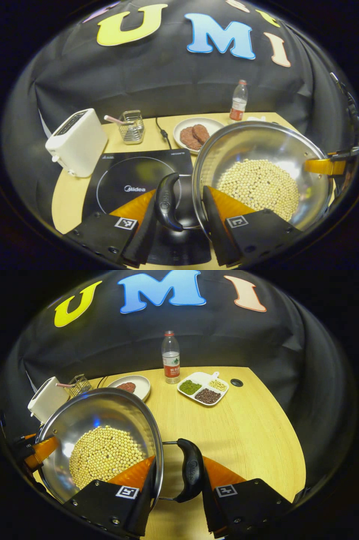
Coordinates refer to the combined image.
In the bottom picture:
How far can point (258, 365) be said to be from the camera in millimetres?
529

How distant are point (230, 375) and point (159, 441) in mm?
502

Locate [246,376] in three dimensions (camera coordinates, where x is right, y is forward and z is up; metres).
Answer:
(0.317, 0.489, 0.150)

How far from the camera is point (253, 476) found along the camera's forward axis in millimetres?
193

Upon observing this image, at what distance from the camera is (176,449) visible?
272mm

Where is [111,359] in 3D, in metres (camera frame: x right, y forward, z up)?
(-0.335, 0.489, 0.258)

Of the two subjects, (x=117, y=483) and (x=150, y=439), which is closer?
(x=117, y=483)

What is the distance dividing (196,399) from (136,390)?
240 millimetres

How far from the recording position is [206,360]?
53.7cm

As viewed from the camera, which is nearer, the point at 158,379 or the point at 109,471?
the point at 109,471

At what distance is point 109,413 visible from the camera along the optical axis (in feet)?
0.660

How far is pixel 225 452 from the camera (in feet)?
0.832

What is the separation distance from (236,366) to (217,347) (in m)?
0.161

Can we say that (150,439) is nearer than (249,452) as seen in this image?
Yes

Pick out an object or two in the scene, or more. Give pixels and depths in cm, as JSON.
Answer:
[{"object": "wooden table", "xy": [233, 431], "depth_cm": 29.6}, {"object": "pot", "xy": [99, 409], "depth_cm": 19.8}]

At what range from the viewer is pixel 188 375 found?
0.512 metres

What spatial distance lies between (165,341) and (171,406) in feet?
0.816

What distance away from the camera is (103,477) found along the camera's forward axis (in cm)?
13.1
